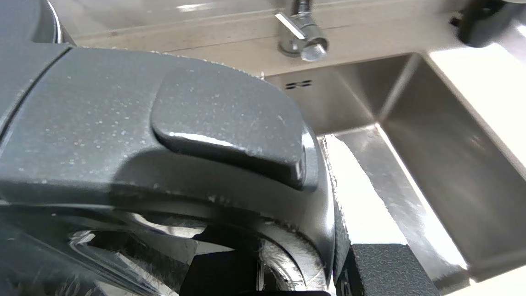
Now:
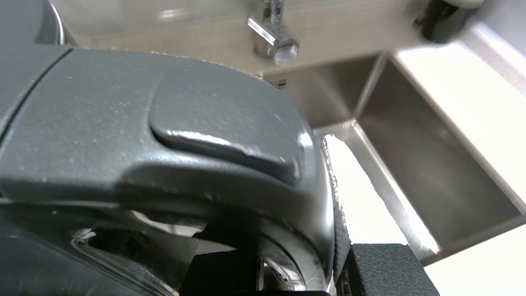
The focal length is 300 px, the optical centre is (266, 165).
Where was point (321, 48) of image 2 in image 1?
[349, 47]
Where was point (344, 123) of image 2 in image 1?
[369, 126]
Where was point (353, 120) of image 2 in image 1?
[378, 123]
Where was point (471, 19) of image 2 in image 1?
[514, 21]
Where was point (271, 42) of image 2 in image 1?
[299, 40]
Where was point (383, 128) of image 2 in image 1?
[410, 133]
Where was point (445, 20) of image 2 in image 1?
[485, 22]
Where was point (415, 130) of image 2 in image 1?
[446, 137]
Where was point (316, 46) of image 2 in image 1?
[344, 45]
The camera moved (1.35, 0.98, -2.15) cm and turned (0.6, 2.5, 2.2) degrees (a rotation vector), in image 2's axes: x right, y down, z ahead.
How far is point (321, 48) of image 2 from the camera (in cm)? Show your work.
Match in image 1: (349, 47)
Lens distortion: small
Corrected for the turn = (349, 47) rotated by (-0.6, -2.5, -2.2) degrees = (330, 49)
Shift in x = 330 - 321 = 9 px, too small to triangulate
Depth ≈ 57.9 cm
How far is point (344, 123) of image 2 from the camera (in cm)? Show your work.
Match in image 1: (369, 126)
Lens distortion: small
Corrected for the turn = (369, 126) rotated by (-0.6, -2.5, -2.2) degrees = (353, 126)
Shift in x = 353 - 344 = 9 px, too small to triangulate
Depth ≈ 73.4 cm
